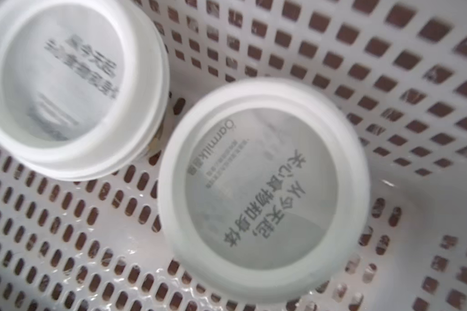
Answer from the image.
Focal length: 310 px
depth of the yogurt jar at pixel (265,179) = 10 centimeters.
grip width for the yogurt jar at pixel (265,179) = 6 centimeters.
